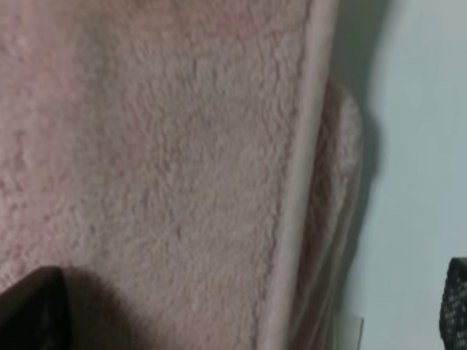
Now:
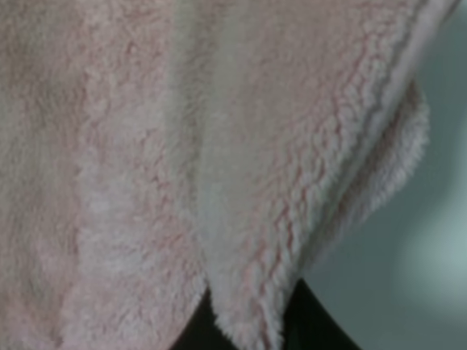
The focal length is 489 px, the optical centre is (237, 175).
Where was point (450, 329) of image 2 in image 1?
out of view
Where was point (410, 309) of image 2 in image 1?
out of view
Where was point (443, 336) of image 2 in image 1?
out of view
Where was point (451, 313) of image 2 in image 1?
out of view
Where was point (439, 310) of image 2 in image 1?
out of view
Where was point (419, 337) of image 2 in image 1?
out of view
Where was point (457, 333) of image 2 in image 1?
out of view
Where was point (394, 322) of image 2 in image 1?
out of view
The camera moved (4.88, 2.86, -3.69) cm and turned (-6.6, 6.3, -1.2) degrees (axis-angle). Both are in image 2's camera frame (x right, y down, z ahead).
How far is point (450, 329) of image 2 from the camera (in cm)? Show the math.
Match in image 1: out of view, so can't triangulate
Estimated depth ≈ 19.8 cm
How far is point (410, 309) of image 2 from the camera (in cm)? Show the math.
Match in image 1: out of view, so can't triangulate
Estimated depth ≈ 19.6 cm
